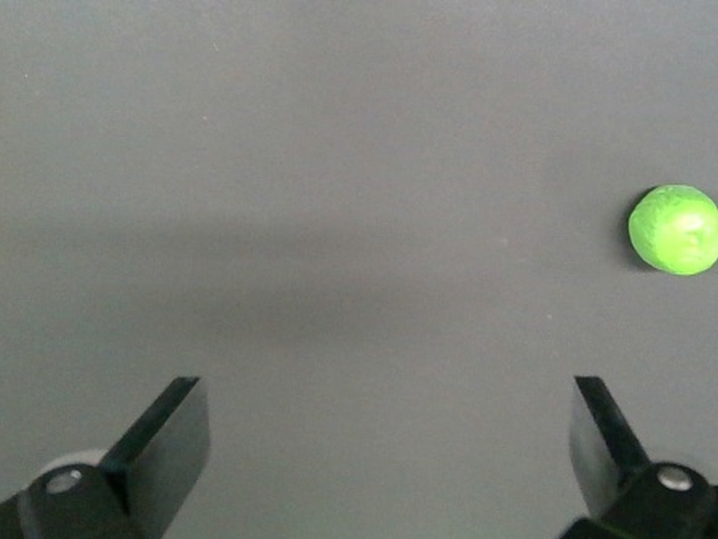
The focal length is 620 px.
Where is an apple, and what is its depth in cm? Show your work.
Location: (677, 227)
Edges: (677, 185), (677, 275)
Size in the image = 275 - 185 = 90 px
True size ≈ 7.6 cm
Distance from the camera = focal length × true size / size in the image = 620 × 7.6 / 90 = 52.4 cm
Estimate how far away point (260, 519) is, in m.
0.625
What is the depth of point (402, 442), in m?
0.606
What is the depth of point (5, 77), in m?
0.551
